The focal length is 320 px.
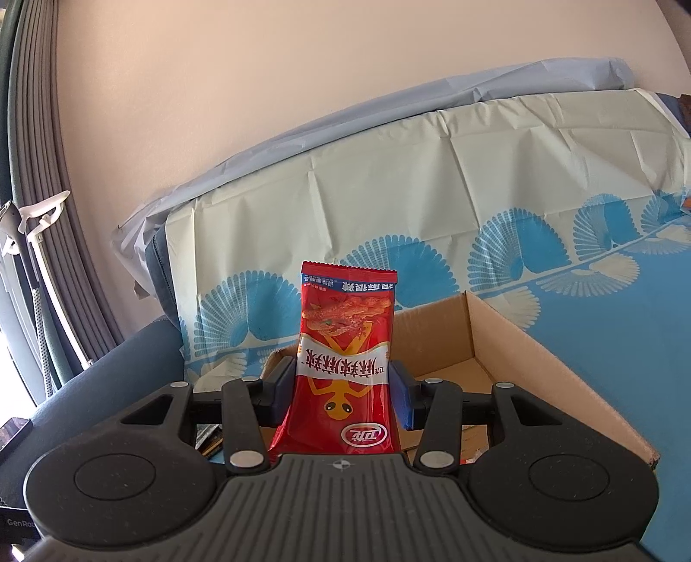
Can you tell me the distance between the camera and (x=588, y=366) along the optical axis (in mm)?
332

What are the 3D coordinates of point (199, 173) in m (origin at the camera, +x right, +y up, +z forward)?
(-0.417, 0.340, 0.828)

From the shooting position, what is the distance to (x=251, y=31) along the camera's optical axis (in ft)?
2.32

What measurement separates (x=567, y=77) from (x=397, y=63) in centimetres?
51.5

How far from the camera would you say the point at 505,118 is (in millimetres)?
620

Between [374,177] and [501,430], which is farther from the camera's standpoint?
[374,177]

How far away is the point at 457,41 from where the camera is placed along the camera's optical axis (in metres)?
0.69

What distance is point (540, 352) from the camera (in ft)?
0.76

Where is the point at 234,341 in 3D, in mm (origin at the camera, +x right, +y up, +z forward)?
(-216, -103, 610)

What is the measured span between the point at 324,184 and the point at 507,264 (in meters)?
0.42

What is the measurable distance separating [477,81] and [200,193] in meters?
0.78

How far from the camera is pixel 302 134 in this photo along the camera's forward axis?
696mm

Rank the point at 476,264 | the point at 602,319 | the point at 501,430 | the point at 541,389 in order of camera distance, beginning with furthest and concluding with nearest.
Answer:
the point at 476,264, the point at 602,319, the point at 541,389, the point at 501,430

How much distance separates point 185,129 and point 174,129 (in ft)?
0.13

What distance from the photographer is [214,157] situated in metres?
0.81

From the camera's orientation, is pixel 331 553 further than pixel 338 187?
No

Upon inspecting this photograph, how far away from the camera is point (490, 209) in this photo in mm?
626

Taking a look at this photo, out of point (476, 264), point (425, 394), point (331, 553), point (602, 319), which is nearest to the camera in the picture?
point (331, 553)

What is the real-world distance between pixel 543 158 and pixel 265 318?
28.78 inches

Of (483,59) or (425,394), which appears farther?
(483,59)

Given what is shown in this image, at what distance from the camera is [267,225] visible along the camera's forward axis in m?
0.67

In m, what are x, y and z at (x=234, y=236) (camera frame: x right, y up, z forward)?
(-0.239, 0.118, 0.672)

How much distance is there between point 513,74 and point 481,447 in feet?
3.00
